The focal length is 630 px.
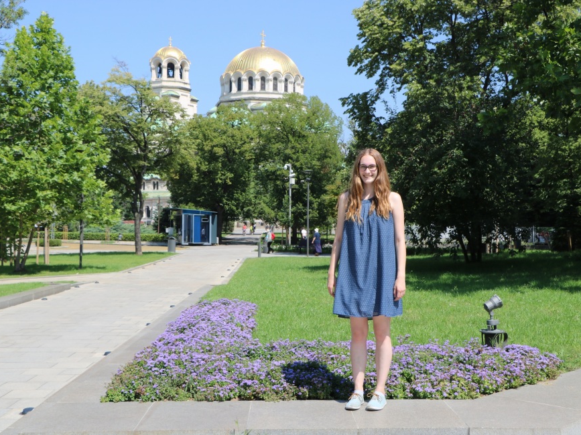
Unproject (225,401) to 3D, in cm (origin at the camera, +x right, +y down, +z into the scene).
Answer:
(-54, 153, 522)

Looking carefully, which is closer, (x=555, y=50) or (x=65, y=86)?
(x=555, y=50)

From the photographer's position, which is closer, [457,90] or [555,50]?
[555,50]

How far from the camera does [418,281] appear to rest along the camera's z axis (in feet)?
54.3

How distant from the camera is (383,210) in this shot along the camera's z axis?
16.0ft

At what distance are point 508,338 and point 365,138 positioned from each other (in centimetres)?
1665

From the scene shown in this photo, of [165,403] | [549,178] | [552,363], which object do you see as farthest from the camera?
[549,178]

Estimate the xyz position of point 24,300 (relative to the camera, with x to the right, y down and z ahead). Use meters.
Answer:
(-5.78, 1.80, 13.73)

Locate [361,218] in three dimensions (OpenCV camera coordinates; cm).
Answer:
(56, 1, 492)

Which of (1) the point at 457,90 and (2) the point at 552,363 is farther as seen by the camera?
(1) the point at 457,90

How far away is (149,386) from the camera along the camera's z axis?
535 cm

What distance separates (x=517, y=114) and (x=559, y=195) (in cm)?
1424

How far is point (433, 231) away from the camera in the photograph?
2049cm

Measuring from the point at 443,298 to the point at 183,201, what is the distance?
52.1m

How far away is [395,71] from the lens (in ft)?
72.4

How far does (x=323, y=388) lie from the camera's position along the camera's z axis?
5349 millimetres

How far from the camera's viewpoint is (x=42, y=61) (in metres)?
21.4

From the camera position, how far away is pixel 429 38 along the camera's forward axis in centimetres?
2240

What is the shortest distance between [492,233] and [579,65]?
350 inches

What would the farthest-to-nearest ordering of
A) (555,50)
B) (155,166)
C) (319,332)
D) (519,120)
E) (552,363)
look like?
(155,166) > (519,120) > (555,50) > (319,332) > (552,363)

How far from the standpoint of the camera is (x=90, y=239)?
65.1 metres

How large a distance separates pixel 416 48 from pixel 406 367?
57.3ft

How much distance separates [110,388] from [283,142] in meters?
51.7
